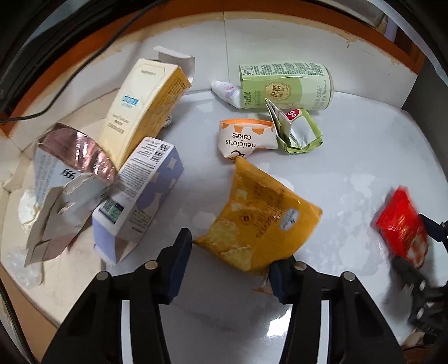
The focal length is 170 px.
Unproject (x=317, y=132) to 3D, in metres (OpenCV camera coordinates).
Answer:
(0.090, -0.054, 0.141)

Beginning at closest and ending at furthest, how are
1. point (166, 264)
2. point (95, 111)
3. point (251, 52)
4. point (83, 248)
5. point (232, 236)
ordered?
1. point (166, 264)
2. point (232, 236)
3. point (83, 248)
4. point (251, 52)
5. point (95, 111)

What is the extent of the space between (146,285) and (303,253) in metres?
0.110

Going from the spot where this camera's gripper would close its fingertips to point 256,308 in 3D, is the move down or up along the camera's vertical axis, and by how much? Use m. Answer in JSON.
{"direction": "down", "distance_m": 0.052}

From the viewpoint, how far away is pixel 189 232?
0.109m

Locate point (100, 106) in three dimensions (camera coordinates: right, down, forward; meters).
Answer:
(-0.184, -0.124, 0.189)

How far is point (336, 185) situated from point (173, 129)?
18.1cm

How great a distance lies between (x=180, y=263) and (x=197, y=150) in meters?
0.113

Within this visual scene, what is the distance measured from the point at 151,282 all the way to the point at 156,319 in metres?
0.023

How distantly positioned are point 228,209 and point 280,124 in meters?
0.102

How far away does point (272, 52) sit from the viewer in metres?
0.153

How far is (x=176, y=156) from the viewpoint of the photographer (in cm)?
13.4

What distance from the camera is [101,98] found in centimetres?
17.8

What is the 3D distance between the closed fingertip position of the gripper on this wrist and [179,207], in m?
0.043

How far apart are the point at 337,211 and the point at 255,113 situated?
136mm

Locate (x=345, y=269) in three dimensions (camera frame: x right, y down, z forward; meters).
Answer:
(0.101, 0.067, 0.104)

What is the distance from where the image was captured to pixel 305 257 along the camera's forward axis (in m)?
0.114

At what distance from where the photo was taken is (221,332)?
9.5 cm

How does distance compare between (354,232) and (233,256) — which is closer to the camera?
(233,256)

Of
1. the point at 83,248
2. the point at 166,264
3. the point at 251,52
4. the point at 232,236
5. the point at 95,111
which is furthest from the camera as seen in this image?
the point at 95,111

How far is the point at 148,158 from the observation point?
0.119 metres

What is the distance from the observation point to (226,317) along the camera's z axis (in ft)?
0.329

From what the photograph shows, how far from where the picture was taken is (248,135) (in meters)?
0.139

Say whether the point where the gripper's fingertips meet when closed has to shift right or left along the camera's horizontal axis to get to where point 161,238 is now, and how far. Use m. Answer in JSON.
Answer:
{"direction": "left", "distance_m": 0.049}

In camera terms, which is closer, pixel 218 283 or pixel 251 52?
pixel 218 283

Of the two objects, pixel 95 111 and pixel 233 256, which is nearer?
pixel 233 256

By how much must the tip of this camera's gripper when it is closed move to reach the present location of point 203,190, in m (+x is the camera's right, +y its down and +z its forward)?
(-0.017, -0.034, 0.016)
